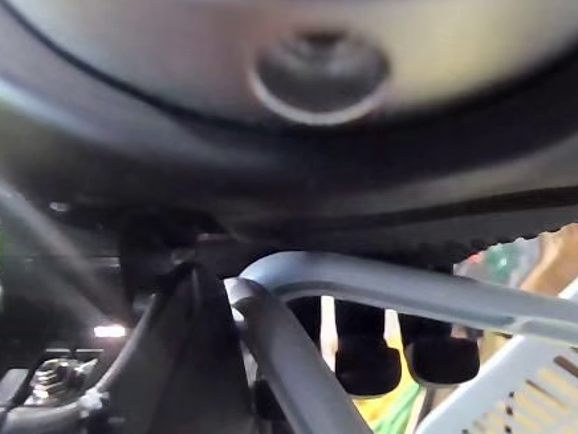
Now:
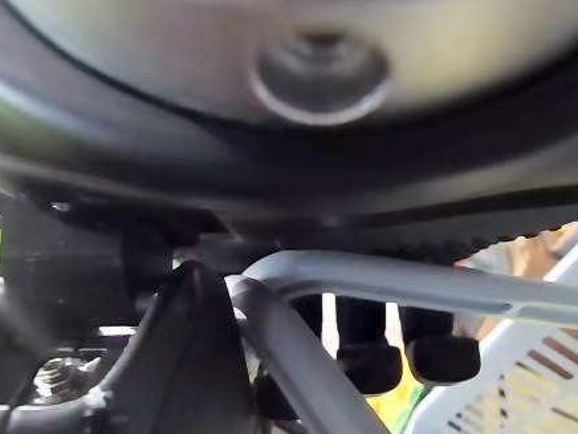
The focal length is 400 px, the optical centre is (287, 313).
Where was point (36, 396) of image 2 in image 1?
on the gripper
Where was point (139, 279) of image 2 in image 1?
on the gripper
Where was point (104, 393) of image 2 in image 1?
on the gripper
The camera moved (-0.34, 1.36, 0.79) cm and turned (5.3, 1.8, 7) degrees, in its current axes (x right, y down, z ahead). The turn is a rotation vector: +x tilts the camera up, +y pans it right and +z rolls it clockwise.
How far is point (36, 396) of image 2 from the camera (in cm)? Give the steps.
In image 1: it moves with the camera, so can't triangulate
Depth by eye ≈ 5.2 cm
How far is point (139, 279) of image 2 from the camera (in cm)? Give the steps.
In image 1: it moves with the camera, so can't triangulate
Depth by eye ≈ 5.8 cm
